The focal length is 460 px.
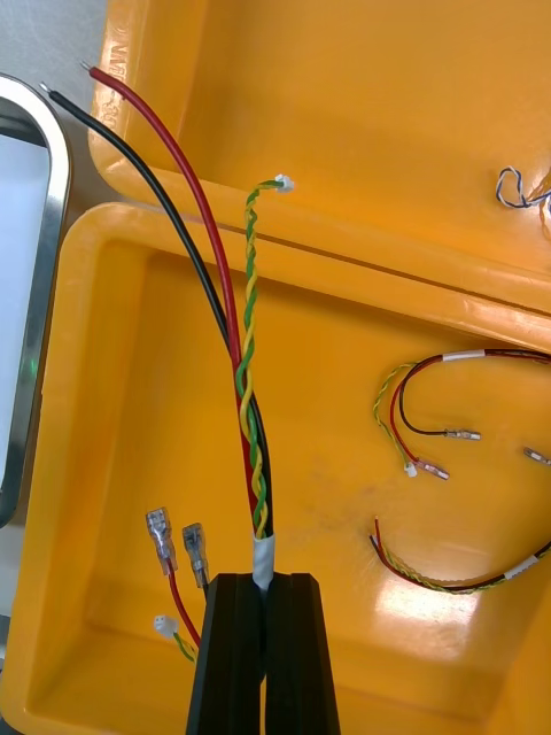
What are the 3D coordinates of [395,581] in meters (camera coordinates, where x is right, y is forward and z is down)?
(0.086, 0.300, 0.143)

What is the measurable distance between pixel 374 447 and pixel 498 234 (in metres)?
0.14

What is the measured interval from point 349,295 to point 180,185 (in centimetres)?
8.4

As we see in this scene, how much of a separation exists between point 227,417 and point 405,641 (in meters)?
0.20

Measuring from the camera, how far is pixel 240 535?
296 mm

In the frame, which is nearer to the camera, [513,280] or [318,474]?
[513,280]

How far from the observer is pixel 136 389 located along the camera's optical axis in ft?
0.91

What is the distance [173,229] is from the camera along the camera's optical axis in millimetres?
189

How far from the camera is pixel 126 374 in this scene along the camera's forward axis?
0.27 m

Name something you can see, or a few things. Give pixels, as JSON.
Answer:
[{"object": "cable", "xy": [247, 426]}]

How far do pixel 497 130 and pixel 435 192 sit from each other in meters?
0.04

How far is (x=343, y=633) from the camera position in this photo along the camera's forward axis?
312 mm

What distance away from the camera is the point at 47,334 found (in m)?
0.25

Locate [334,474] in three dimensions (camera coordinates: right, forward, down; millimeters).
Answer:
(43, 283, 67)

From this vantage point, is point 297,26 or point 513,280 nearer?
point 513,280

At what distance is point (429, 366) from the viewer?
26.4cm

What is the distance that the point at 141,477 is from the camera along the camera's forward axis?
29.0 centimetres

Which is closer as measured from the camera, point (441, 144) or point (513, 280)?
point (513, 280)
